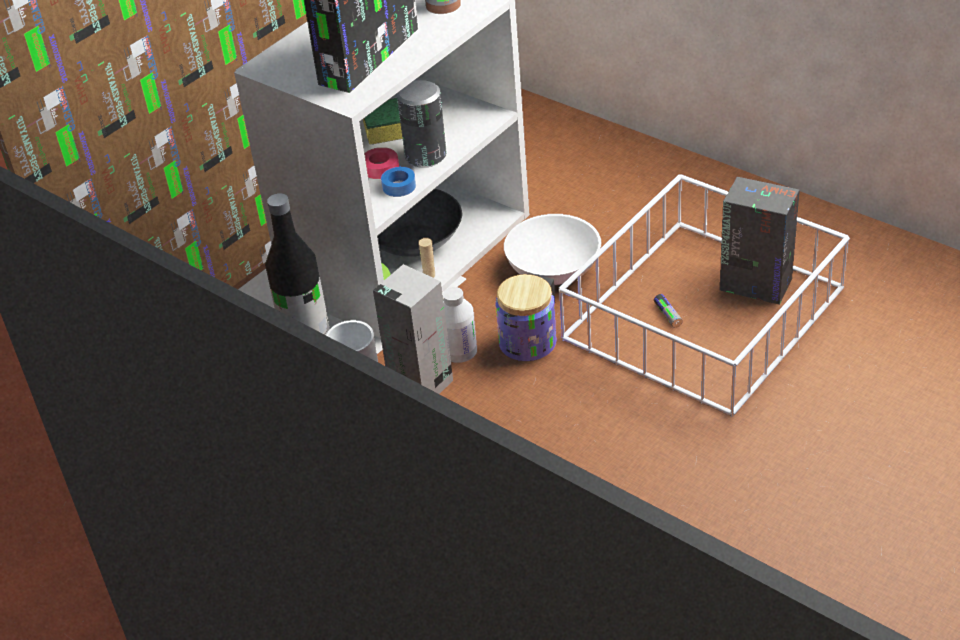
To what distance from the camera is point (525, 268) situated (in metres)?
2.44

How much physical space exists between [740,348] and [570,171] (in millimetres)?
537

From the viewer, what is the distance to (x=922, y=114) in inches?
90.44

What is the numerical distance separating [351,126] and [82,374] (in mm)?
504

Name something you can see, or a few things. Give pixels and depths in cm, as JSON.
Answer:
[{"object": "battery", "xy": [668, 310], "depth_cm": 231.8}, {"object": "cylinder", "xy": [427, 257], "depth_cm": 239.5}]

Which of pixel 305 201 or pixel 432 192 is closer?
pixel 305 201

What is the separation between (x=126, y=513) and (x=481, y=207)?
78.7cm

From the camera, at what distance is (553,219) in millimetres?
2468

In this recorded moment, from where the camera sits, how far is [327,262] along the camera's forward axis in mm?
2314

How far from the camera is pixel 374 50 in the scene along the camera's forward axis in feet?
7.00

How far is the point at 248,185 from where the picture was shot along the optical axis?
9.536 feet

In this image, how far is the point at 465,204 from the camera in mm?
2570

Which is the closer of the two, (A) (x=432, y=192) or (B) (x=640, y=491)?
(B) (x=640, y=491)

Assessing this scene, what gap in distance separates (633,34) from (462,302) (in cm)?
65.5

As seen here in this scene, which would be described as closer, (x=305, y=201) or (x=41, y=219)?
(x=41, y=219)

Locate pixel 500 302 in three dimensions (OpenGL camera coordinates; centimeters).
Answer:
(3.1, 2.6, -222.8)

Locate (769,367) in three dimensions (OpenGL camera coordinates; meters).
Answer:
(0.432, -0.071, -2.220)

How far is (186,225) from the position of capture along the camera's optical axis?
2.81 metres
